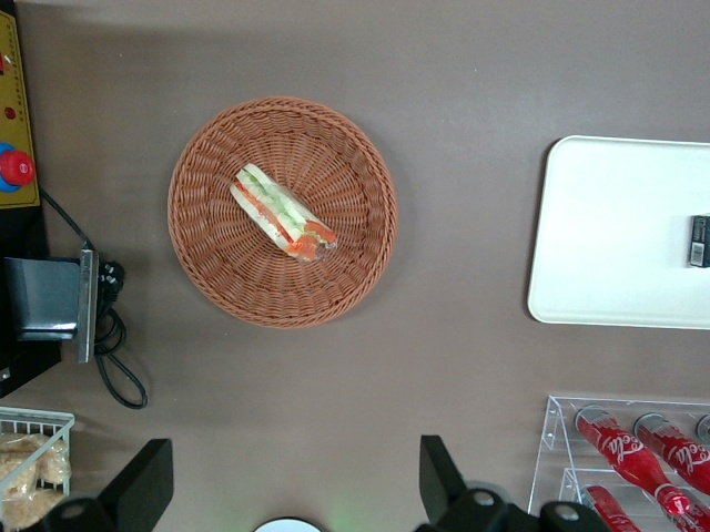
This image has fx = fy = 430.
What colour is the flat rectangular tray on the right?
White
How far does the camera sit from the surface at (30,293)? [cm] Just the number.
55.7
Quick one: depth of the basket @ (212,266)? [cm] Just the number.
58.4
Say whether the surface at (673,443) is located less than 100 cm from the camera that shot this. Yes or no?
yes
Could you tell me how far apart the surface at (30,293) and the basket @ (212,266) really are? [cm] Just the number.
23.4
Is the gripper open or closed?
The gripper is open, with its two black fingers spread well apart.
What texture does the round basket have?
It has a woven, wicker-like texture running in rings around its centre.
